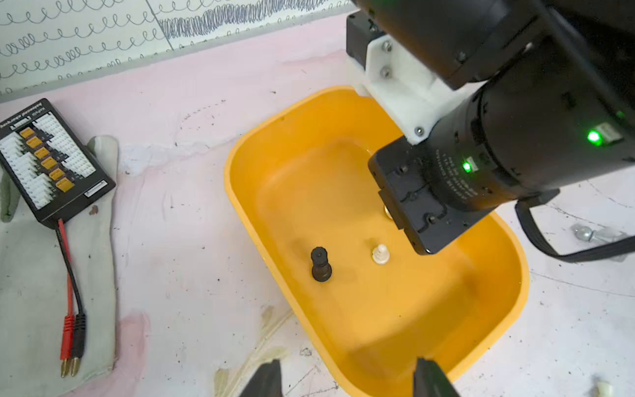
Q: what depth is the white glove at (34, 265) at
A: 32.4 cm
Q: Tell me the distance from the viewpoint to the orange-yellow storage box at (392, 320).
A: 27.9 cm
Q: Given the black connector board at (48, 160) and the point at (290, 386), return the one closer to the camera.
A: The point at (290, 386)
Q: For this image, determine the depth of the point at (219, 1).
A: 45.5 cm
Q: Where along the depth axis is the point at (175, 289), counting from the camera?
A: 31.8 cm
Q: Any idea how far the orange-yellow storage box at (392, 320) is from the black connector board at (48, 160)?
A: 36.9 cm
